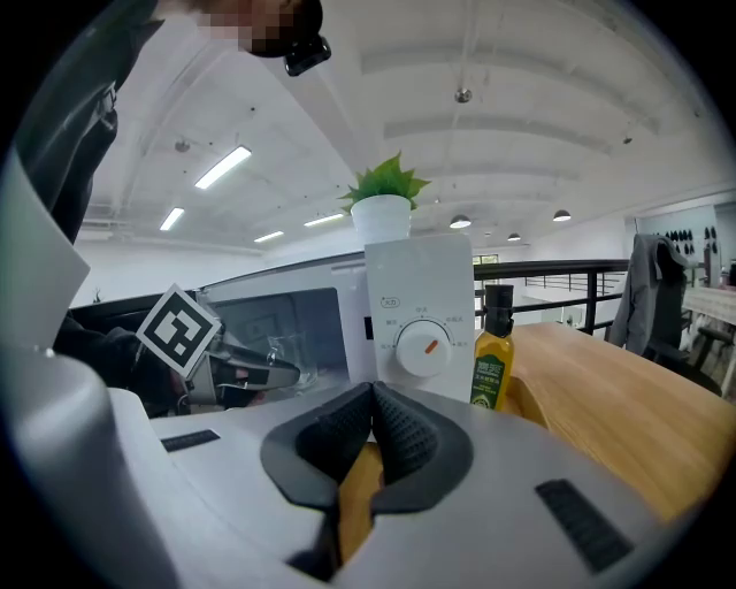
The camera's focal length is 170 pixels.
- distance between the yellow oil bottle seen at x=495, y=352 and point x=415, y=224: 7.17 metres
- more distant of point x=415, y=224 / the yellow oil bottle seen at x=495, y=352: point x=415, y=224
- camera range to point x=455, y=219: 3.88 metres
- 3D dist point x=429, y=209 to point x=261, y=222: 5.98 metres
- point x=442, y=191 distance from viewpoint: 4.56 metres
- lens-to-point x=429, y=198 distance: 4.94 metres
